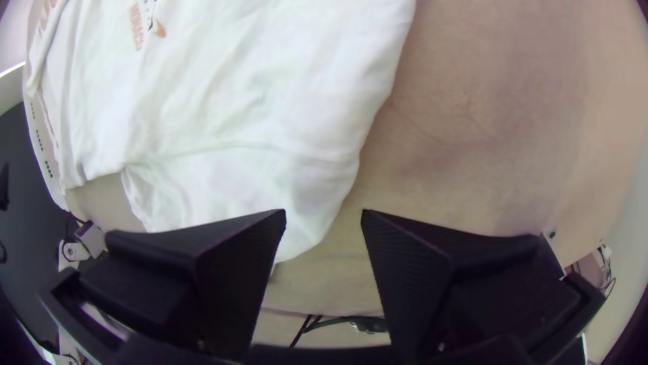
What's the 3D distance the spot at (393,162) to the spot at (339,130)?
4 cm
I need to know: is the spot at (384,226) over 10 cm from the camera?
no
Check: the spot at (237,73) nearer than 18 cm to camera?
yes
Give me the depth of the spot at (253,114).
12 cm
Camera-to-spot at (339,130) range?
11 cm
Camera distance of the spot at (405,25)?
8 cm
